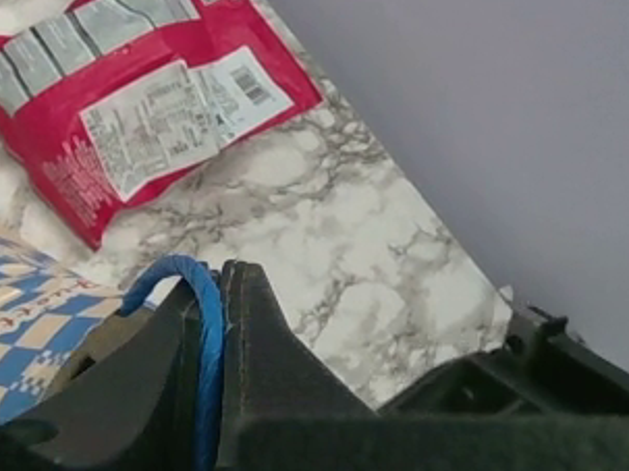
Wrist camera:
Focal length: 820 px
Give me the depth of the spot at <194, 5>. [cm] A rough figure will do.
65
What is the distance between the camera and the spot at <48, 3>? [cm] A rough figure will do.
67
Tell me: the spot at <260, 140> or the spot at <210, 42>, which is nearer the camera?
spot at <210, 42>
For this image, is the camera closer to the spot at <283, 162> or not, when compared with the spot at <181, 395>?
no
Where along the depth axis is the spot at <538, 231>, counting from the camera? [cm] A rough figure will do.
85
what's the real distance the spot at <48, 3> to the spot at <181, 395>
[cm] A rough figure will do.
65
